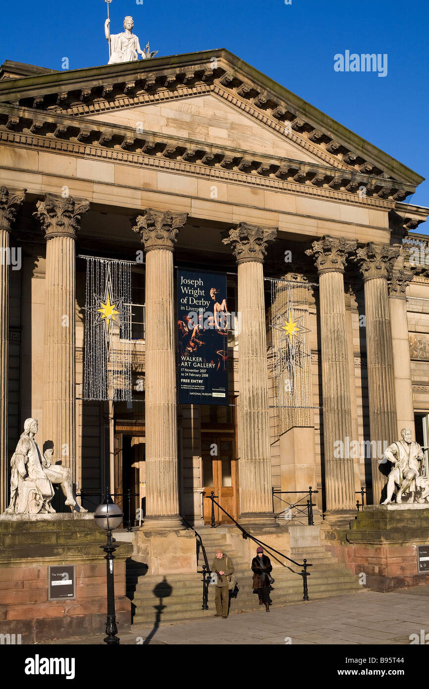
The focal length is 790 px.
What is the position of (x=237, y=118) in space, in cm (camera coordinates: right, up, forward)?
(74, 726, 2536)

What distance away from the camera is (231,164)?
966 inches

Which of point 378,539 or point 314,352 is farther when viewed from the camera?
point 314,352

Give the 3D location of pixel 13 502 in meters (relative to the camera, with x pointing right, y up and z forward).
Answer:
(-4.53, -3.57, 17.83)

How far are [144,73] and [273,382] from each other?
11462 millimetres

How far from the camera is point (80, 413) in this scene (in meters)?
24.8

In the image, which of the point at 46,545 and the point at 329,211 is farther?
the point at 329,211

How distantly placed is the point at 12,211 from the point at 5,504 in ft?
25.3

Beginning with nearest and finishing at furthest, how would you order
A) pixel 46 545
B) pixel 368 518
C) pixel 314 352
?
pixel 46 545, pixel 368 518, pixel 314 352

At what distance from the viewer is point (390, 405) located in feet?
85.4

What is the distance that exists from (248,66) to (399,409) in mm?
12953

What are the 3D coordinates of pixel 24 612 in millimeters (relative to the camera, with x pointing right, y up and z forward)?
(-3911, -5522, 16266)

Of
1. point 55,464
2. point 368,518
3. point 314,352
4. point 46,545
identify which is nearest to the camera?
point 46,545

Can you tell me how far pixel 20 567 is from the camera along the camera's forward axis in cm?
1658

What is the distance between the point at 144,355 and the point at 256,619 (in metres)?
10.5

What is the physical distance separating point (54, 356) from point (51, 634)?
289 inches

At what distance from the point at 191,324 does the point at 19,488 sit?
786cm

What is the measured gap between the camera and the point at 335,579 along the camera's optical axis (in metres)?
22.5

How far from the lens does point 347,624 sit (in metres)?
16.9

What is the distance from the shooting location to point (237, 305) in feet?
95.1

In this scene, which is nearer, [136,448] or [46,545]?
[46,545]

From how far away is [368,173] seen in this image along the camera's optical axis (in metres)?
27.1

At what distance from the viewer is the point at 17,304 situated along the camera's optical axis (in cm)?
2364
